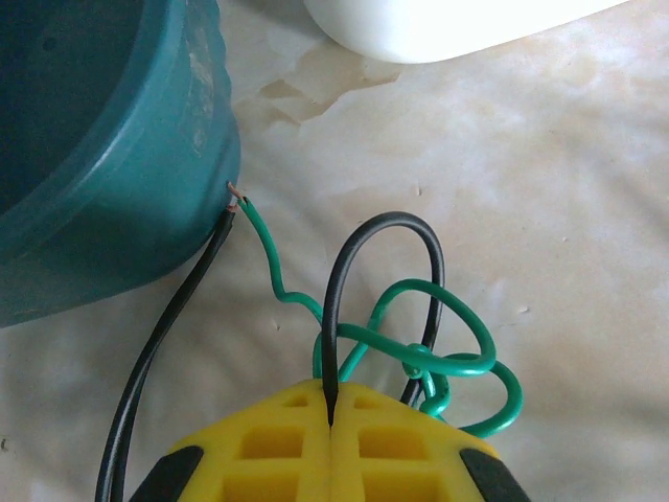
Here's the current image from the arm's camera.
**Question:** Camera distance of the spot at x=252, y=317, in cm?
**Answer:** 12.2 cm.

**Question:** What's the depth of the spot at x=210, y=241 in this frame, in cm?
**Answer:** 12.6 cm.

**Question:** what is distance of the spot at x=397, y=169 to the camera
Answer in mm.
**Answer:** 125 mm.

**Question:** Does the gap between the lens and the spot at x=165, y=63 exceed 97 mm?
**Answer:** No.

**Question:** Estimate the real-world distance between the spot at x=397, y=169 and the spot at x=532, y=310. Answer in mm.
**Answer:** 55 mm.

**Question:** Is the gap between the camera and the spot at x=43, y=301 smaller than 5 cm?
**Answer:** No.

